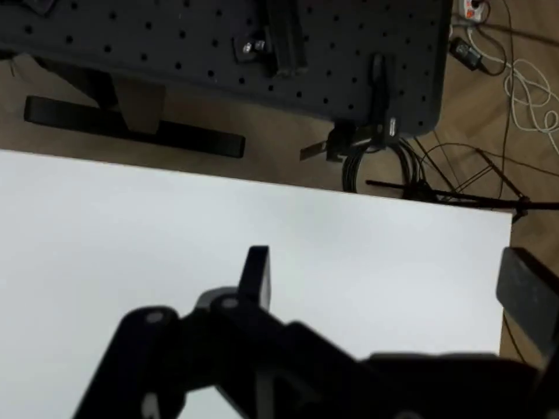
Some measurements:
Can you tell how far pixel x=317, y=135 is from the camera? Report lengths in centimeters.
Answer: 152.3
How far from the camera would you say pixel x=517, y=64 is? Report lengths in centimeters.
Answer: 178.7
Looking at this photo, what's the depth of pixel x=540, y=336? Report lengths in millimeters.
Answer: 127
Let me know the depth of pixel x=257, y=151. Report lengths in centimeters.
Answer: 145.8
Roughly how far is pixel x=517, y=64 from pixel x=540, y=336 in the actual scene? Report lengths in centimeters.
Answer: 202.4
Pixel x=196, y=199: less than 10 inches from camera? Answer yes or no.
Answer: No
